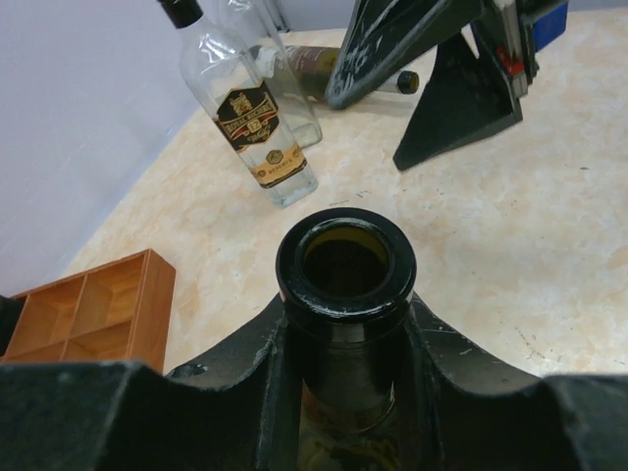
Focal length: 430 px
depth of the point at (x=268, y=183) It's 19.5 inches away.
How long would a straight line from the point at (x=459, y=322) to the point at (x=165, y=94) be? Straight line: 24.3 inches.
Can you tell how far the point at (x=459, y=322) is from the camera? Approximately 14.3 inches.
Range to the point at (x=419, y=140)? Somewhere near 10.9 inches.
How far away does the point at (x=12, y=233) sit from the point where this was shot? Roughly 23.3 inches from the viewpoint.
Compute the depth of the point at (x=165, y=94) in camera coordinates. About 29.0 inches from the camera.
